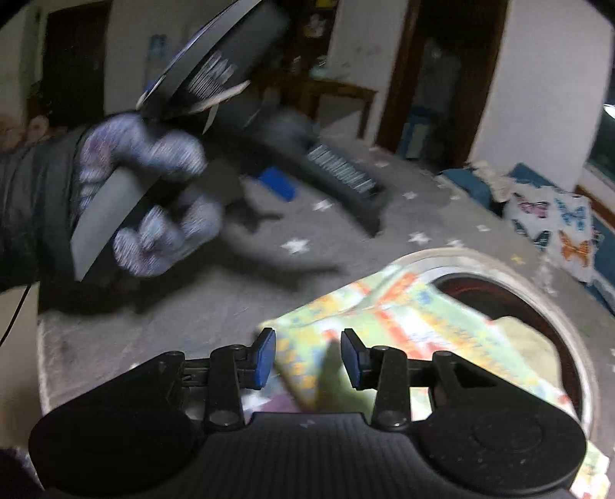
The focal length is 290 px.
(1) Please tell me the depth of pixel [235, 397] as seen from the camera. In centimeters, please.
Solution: 6.5 cm or so.
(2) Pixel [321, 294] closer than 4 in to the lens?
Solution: no
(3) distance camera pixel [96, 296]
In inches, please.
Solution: That's 7.1 in.
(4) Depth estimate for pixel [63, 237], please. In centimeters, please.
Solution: Looks like 10.4 cm.
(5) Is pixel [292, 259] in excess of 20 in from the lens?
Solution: no
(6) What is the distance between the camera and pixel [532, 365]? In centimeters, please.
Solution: About 19.2 cm.
